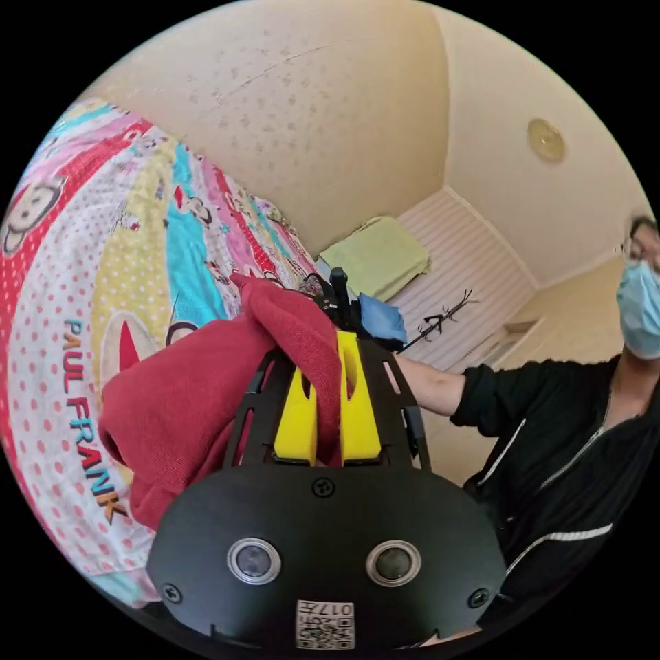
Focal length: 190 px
(1) How far back from the lens is point (249,177)? A rough figure will do.
Solution: 1122 mm
(2) Looking at this photo, what's the depth of point (221,286)? A rough figure will do.
Solution: 365 mm
(3) How far are point (221,286) and point (284,482) from each other? A rough figure will do.
Solution: 416 mm
(4) So how far away from us is point (393,288) in this picture? A rough figure will do.
Solution: 2375 mm
(5) Point (284,482) vs point (376,238): is the first one farther from the camera?
Solution: no
(6) how far away is point (393,288) from point (376,238)
A rough figure will do.
Solution: 706 mm
(7) Estimate how far from the lens point (293,443) is. A rough figure will do.
Solution: 64 mm
